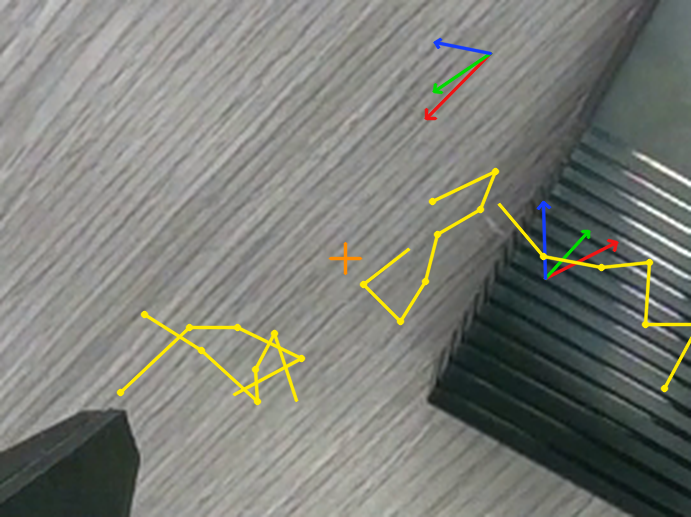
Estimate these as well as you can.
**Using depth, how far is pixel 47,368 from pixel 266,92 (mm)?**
66

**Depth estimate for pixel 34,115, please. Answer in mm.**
206

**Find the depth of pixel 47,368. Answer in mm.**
212

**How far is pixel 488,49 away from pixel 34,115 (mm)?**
82

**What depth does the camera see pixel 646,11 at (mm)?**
165

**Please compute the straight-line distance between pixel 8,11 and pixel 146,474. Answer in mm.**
88

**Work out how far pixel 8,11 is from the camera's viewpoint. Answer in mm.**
205

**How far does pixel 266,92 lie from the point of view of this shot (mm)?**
199

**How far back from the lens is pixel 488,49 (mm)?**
191

